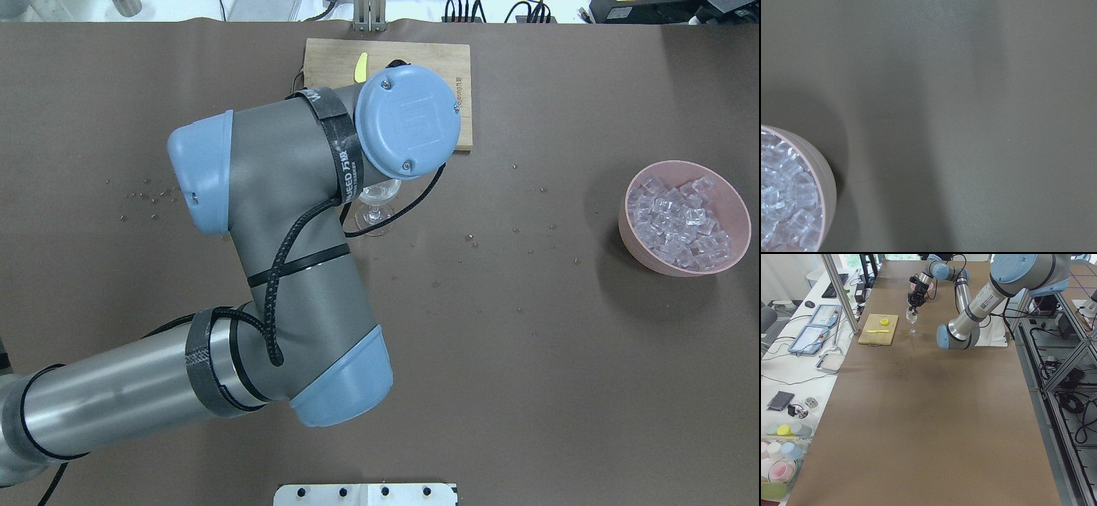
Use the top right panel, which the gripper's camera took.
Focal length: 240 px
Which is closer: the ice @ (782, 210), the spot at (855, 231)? The ice @ (782, 210)
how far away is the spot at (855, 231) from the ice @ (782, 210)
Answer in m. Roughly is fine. ~0.11 m
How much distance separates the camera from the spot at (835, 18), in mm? ~351 mm
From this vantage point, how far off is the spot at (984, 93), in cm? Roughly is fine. ~34 cm
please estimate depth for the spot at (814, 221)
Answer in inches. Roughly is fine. ~12 in
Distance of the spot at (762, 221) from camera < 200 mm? No
